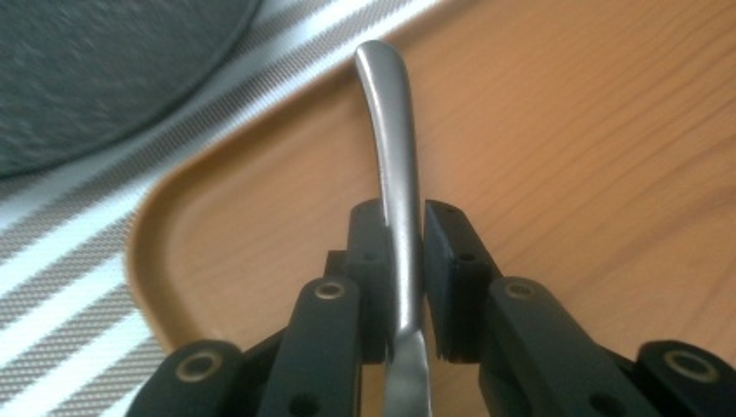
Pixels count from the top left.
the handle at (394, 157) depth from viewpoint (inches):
3.8
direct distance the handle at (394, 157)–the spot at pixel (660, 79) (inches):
5.8
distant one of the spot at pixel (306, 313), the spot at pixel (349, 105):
spot at pixel (349, 105)
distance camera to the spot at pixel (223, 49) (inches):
5.5
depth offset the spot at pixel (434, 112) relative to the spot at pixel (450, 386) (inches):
1.2
